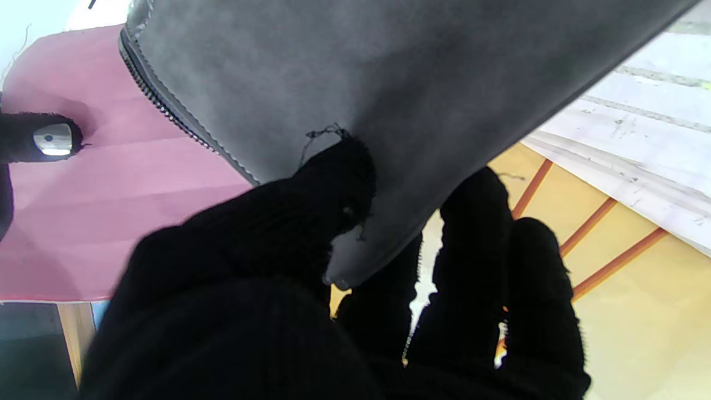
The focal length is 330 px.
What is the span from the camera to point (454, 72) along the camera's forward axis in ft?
0.354

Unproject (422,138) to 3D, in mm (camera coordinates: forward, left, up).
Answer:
(117, -23, 21)

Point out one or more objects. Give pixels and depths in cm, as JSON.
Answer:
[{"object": "pouch", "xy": [382, 77], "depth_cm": 11.7}]

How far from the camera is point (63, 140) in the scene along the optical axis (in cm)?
15.3

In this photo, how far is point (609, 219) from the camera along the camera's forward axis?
17.83 inches

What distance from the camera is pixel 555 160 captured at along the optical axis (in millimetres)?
484

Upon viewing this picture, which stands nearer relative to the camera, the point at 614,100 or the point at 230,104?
the point at 230,104

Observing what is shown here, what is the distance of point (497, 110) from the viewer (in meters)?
0.107

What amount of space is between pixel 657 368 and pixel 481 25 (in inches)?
18.87

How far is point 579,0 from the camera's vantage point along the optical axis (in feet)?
0.299

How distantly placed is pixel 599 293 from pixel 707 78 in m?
0.310

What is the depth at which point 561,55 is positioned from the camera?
9.8 cm

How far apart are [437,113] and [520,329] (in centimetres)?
7.7

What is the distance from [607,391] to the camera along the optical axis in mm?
380

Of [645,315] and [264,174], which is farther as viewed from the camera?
[645,315]

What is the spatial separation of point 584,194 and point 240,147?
49.5 centimetres

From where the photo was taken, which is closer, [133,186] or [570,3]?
[570,3]

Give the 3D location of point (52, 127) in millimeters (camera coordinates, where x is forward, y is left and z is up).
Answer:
(149, 143, 34)
